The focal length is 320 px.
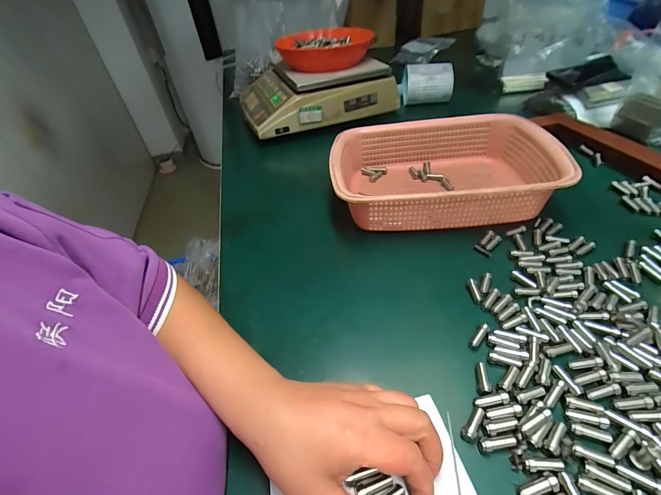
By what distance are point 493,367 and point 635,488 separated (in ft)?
0.359

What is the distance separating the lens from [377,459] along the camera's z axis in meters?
0.198

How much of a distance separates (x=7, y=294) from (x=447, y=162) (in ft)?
1.847

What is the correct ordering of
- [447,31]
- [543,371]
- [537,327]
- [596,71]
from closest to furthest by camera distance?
[543,371], [537,327], [596,71], [447,31]

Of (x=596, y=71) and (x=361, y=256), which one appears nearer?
(x=361, y=256)

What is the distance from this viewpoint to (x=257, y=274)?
40.2 cm

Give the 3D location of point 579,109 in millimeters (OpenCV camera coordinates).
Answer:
(483, -267, 627)

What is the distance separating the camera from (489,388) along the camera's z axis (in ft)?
0.887

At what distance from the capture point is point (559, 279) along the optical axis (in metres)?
0.351

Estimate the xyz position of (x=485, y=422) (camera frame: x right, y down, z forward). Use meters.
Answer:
(0.121, 0.136, 0.252)

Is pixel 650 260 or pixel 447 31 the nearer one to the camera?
pixel 650 260

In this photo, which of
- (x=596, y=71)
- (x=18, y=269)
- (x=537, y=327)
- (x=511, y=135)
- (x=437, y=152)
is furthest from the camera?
(x=596, y=71)

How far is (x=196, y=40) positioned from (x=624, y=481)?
86.07 inches

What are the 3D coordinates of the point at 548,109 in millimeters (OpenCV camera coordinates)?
(457, -290, 678)

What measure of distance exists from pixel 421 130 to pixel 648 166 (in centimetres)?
34.7

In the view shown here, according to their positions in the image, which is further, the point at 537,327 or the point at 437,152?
the point at 437,152

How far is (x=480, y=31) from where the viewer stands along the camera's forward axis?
1130mm

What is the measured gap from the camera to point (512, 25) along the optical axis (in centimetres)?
70.0

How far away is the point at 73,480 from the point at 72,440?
1.8 centimetres

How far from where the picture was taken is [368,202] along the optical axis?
0.390m

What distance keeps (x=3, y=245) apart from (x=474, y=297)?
14.99 inches

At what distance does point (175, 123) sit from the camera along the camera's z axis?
236.0 cm

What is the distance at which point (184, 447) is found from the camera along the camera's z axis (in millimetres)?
206
